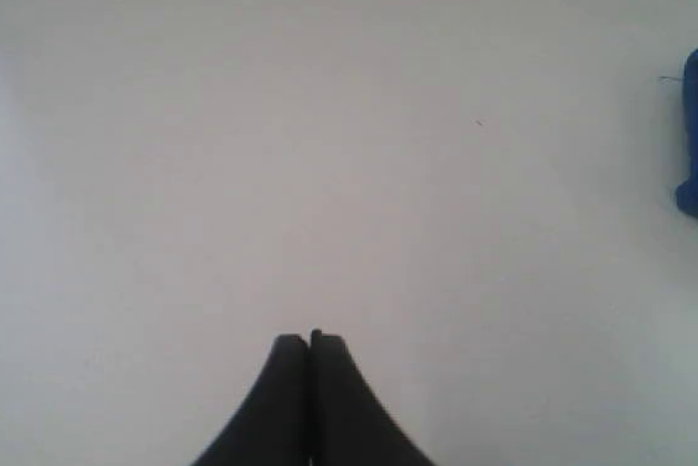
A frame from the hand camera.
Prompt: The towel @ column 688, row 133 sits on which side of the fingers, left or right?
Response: right

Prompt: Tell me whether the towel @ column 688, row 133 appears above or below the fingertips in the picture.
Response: above

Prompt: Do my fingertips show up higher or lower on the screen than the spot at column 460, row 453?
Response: higher

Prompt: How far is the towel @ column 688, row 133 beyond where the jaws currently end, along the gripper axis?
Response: 25.0 cm

